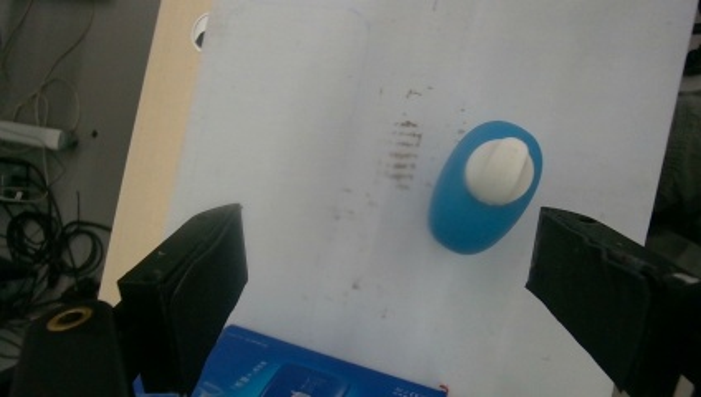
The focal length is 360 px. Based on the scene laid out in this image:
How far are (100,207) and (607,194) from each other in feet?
4.738

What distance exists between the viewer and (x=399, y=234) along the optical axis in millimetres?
377

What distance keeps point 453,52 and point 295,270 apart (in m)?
0.289

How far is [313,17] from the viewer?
0.410 m

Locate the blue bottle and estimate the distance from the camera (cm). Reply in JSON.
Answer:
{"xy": [485, 187], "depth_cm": 18.3}

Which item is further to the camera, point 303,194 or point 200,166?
point 200,166

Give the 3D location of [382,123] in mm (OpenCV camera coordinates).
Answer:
(34, -81, 387)

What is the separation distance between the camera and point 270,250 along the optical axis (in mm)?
406

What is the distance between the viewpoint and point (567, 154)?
348mm

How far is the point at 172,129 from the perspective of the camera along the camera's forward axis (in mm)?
458

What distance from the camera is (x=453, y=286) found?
363 millimetres

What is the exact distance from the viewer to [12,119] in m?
1.346

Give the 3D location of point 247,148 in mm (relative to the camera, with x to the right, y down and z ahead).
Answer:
(-121, -59, 418)

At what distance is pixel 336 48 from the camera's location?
1.318 ft

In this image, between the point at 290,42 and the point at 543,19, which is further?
the point at 290,42

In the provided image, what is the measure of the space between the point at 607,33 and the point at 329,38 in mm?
280

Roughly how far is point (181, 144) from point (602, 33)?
1.576 feet

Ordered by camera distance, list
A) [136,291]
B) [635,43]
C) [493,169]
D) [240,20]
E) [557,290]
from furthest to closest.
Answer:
1. [240,20]
2. [635,43]
3. [493,169]
4. [557,290]
5. [136,291]
